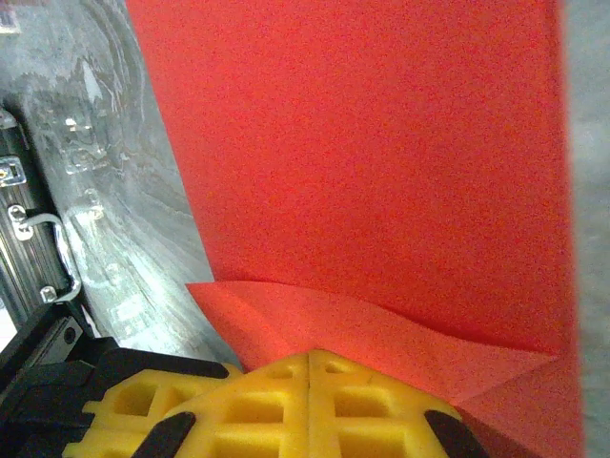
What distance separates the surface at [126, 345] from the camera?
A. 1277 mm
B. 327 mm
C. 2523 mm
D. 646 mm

B.

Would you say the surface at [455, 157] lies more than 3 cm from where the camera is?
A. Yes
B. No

A.

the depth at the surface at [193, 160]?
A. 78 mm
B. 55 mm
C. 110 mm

C.

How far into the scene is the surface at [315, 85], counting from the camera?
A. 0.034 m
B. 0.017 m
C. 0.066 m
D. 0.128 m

C.

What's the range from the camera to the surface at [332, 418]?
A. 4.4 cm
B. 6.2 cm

B.

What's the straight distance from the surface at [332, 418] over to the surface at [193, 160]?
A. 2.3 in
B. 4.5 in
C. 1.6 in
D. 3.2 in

D.

